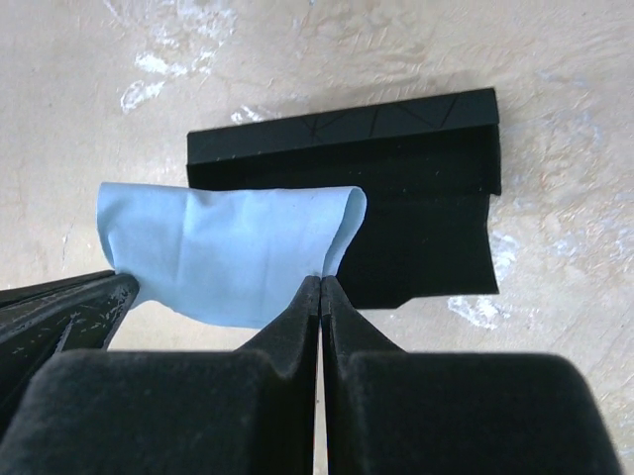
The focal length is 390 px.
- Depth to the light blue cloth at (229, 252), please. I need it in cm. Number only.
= 17.0
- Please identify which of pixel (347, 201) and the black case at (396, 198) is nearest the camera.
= pixel (347, 201)
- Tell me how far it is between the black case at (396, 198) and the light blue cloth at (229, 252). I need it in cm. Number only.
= 10.4
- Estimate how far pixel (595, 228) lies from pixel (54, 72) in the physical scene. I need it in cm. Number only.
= 33.9
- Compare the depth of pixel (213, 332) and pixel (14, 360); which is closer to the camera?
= pixel (14, 360)
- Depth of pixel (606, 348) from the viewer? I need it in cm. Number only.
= 22.8
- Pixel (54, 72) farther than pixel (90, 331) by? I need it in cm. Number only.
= 8.9
